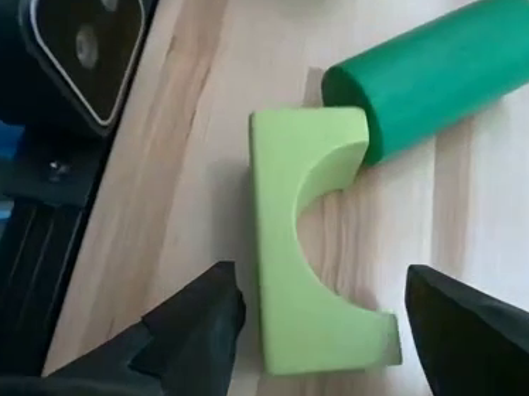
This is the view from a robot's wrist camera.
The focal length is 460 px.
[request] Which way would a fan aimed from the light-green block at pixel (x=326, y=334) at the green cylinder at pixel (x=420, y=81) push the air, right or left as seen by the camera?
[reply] right
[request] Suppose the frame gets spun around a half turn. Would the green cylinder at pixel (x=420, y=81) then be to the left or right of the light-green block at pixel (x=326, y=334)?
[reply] left
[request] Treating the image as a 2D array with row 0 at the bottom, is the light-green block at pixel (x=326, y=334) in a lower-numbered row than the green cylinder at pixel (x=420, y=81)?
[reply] yes
